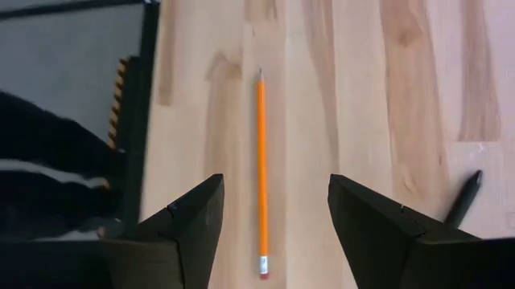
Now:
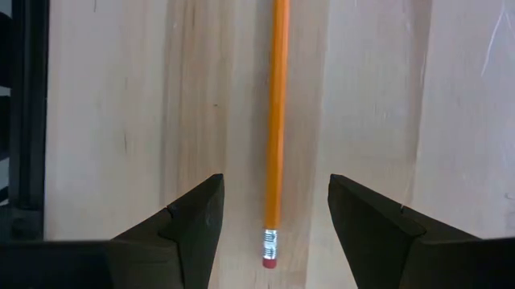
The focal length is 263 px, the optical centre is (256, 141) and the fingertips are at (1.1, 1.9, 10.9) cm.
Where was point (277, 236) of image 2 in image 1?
[267, 259]
